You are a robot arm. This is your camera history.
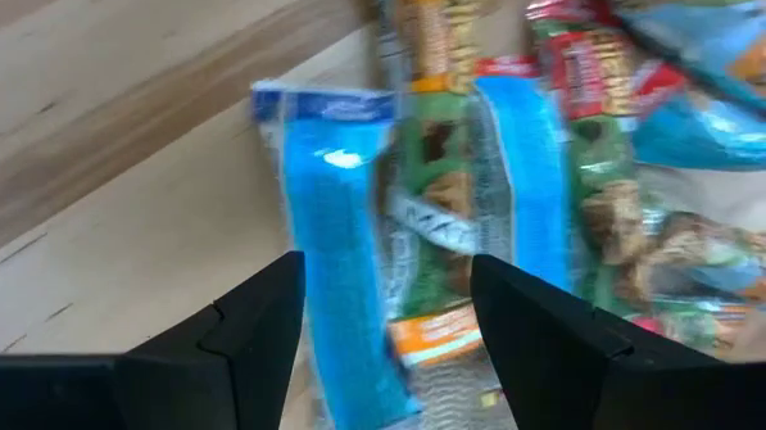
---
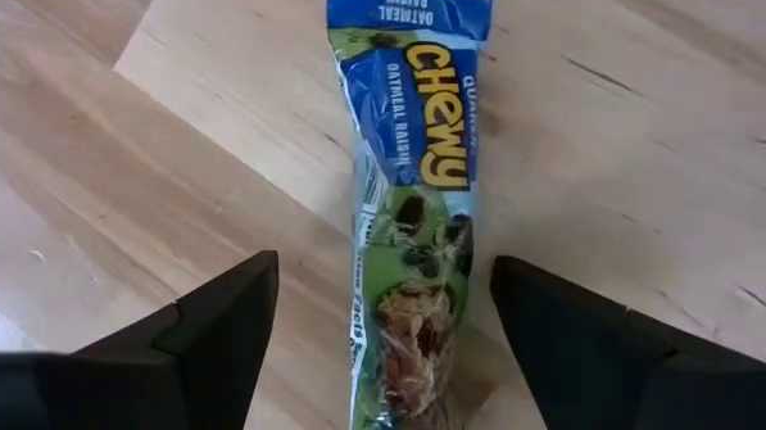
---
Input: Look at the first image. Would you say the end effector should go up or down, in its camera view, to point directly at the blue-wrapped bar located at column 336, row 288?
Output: The answer is down.
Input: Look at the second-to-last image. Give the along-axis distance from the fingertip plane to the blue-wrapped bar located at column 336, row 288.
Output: Looks like 1.6 centimetres.
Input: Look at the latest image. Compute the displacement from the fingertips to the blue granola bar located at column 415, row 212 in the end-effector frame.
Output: The move is 0.2 centimetres right, 2.2 centimetres up and 1.0 centimetres back.
